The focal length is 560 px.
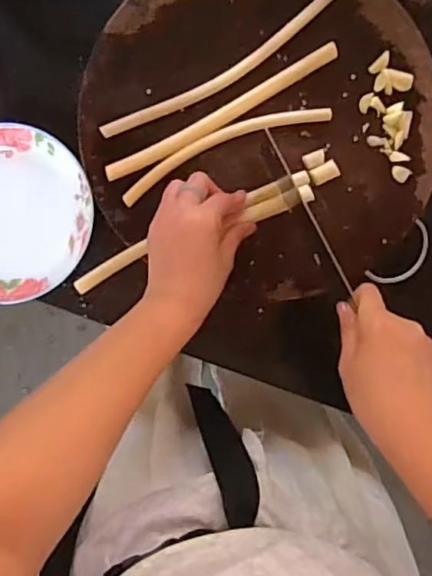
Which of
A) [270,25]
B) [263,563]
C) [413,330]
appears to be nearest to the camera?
[263,563]

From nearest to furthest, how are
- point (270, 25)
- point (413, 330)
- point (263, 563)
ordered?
point (263, 563) → point (413, 330) → point (270, 25)

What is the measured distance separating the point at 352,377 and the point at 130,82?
33.7 cm

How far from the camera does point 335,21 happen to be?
1.711 feet

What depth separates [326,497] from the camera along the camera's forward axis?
515 millimetres

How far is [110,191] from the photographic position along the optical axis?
0.527m

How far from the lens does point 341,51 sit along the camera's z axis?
0.527 metres

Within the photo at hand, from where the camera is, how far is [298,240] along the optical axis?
539mm

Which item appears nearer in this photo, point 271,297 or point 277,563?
point 277,563

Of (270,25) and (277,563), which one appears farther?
(270,25)

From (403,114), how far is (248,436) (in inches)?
13.46

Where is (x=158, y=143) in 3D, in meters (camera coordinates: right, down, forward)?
(-0.056, -0.141, 0.529)

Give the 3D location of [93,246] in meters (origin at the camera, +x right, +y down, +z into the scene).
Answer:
(-0.121, -0.041, 0.541)

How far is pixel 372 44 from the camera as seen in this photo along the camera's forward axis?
527 mm

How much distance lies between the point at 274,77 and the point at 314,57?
0.043 meters

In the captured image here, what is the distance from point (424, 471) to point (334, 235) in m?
0.221

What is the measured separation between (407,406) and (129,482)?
234 millimetres

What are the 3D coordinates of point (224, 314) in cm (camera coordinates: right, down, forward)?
(0.8, 2.5, 59.6)

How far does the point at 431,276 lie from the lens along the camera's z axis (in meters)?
0.589

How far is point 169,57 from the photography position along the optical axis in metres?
0.528

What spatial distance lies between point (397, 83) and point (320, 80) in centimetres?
7.3

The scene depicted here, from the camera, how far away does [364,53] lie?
0.527 metres

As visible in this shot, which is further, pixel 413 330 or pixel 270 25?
pixel 270 25
